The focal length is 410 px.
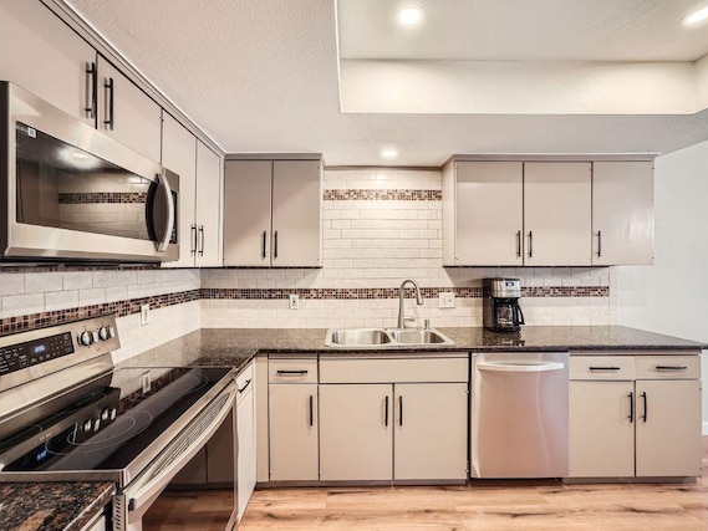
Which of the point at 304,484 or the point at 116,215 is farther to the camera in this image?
the point at 304,484

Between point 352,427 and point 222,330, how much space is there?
4.01ft

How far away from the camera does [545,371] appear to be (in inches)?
95.4

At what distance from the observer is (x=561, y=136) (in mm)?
2414

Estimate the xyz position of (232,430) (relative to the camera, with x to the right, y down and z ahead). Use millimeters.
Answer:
(-535, 725, 1768)

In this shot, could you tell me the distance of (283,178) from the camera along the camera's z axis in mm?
2756

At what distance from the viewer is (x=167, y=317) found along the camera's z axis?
2529 mm

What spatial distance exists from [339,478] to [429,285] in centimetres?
147

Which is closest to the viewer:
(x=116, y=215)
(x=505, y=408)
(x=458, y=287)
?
(x=116, y=215)

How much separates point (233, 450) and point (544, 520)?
1676 mm

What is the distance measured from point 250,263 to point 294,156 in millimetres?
785

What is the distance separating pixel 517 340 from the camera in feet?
8.49

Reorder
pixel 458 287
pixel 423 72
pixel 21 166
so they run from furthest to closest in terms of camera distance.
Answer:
1. pixel 458 287
2. pixel 423 72
3. pixel 21 166

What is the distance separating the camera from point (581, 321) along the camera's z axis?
311 cm

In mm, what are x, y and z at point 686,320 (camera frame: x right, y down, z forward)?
(2575, 425, 3194)

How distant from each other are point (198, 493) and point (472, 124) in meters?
2.10

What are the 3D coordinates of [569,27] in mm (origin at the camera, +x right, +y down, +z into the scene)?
(943, -1043, 1798)

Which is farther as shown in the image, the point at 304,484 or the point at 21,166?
the point at 304,484

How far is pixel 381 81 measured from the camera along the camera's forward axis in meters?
2.02

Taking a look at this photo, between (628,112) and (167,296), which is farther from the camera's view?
(167,296)

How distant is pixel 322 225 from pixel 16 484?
7.48 ft

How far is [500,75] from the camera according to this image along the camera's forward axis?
2056 mm

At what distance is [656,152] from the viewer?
9.02 feet
